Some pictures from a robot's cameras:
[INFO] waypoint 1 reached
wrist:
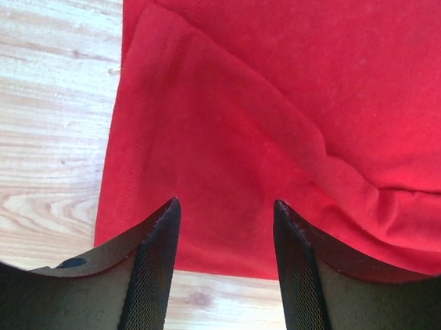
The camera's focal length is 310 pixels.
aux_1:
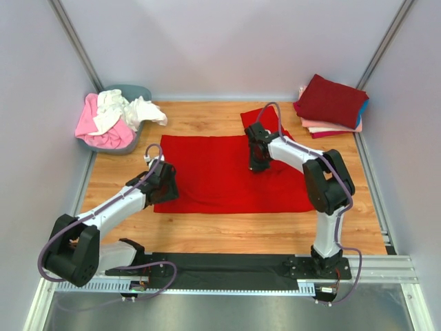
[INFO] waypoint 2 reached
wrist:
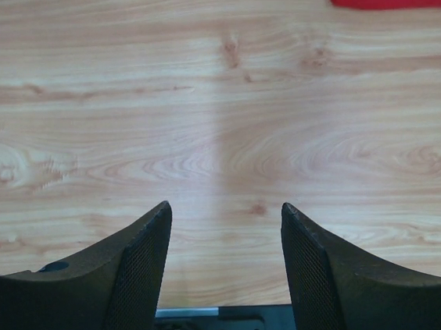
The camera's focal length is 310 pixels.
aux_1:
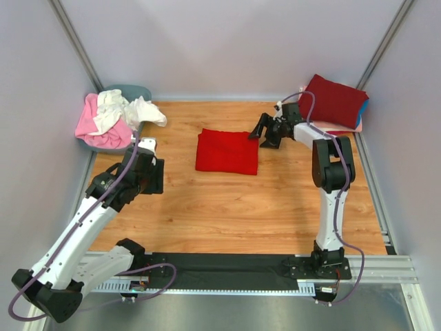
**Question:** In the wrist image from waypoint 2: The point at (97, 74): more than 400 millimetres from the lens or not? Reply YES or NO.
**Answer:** NO.

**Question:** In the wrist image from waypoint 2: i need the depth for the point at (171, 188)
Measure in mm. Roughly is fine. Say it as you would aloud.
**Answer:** Three hundred thirty-seven millimetres.

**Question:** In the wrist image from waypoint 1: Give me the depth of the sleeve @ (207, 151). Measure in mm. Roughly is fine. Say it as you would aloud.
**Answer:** One hundred fifty-eight millimetres.

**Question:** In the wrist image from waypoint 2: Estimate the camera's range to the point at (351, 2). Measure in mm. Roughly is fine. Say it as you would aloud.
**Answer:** Three hundred two millimetres.

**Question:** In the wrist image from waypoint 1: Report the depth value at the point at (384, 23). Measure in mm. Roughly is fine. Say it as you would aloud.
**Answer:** One hundred fifty-one millimetres.

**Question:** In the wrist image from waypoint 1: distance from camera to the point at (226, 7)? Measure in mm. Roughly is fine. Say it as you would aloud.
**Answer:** One hundred forty-two millimetres.

